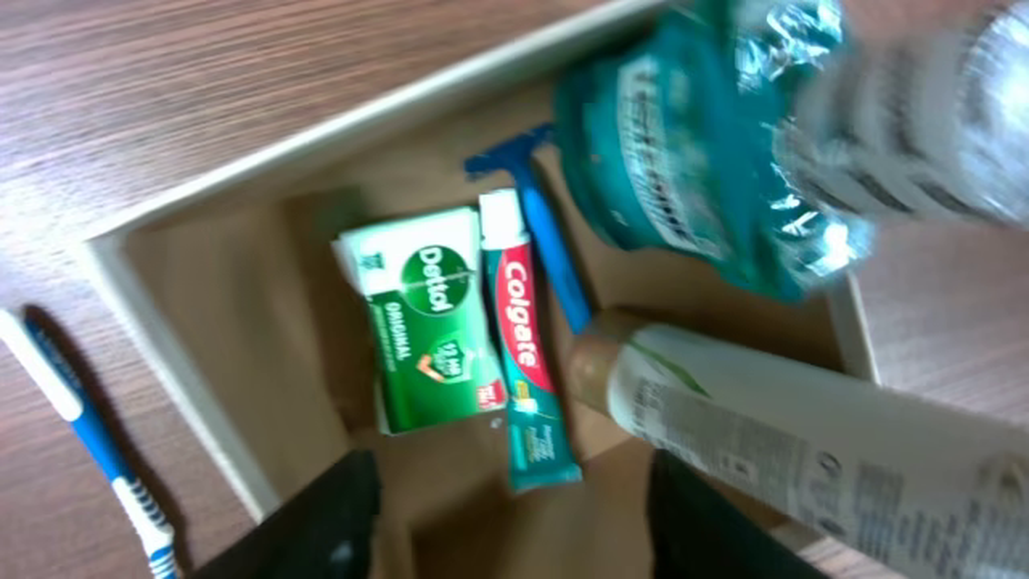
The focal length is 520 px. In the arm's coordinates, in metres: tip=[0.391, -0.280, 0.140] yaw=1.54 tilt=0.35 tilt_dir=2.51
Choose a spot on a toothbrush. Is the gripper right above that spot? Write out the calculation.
Toothbrush: at (29, 344)
Going straight down, the gripper lands at: (454, 323)
Gap right in the image ≈ -0.166 m
Gap up in the image ≈ -0.009 m
Image right, in the arm's axes = (cos(yaw), sin(yaw)) = (cos(1.54), sin(1.54)) = (0.031, 1.000)
Image up, in the arm's axes = (-sin(yaw), cos(yaw)) = (-1.000, 0.031)
Move = gap right × image right + gap up × image up = -0.166 × (0.031, 1.000) + (-0.009) × (-1.000, 0.031) = (0.004, -0.166) m
Goal = tip + move = (0.391, -0.280) + (0.004, -0.166) = (0.395, -0.446) m
Length of the move = √(0.004² + (-0.166)²) = 0.166 m
Lined up (within 0.02 m)? 0.166 ≥ 0.02, so no
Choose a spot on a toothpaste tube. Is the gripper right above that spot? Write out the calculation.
Toothpaste tube: at (544, 465)
Going straight down, the gripper lands at: (454, 323)
Gap right in the image ≈ 0.044 m
Gap up in the image ≈ -0.079 m
Image right, in the arm's axes = (cos(yaw), sin(yaw)) = (cos(1.54), sin(1.54)) = (0.031, 1.000)
Image up, in the arm's axes = (-sin(yaw), cos(yaw)) = (-1.000, 0.031)
Move = gap right × image right + gap up × image up = 0.044 × (0.031, 1.000) + (-0.079) × (-1.000, 0.031) = (0.080, 0.042) m
Goal = tip + move = (0.391, -0.280) + (0.080, 0.042) = (0.471, -0.238) m
Length of the move = √(0.080² + 0.042²) = 0.090 m
Lined up (within 0.02 m)? 0.090 ≥ 0.02, so no
